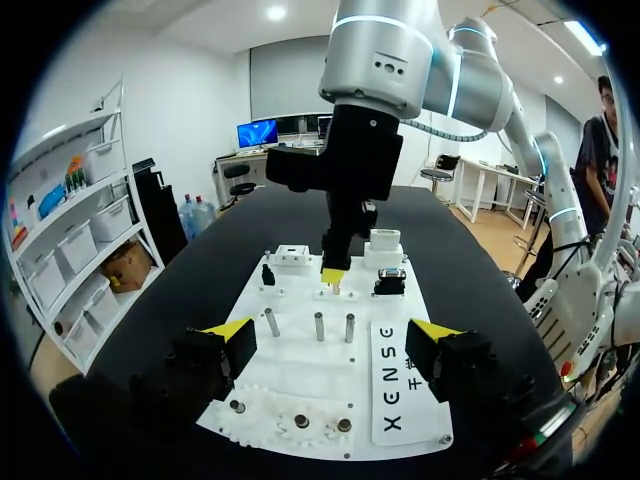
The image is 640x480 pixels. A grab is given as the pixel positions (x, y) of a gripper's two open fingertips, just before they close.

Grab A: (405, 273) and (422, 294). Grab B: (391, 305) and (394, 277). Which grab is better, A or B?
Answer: B

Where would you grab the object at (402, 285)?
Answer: [[371, 281], [410, 294]]

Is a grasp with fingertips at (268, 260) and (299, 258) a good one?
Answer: No

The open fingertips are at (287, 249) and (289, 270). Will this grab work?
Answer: Yes

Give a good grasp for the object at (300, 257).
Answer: [[272, 258], [316, 259]]

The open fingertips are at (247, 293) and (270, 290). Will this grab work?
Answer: No

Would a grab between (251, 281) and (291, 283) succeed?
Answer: Yes

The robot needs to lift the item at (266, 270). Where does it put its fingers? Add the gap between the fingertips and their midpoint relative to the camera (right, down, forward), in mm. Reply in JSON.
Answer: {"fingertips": [[257, 292], [280, 275]], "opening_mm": 46, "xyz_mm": [-83, 54, 277]}

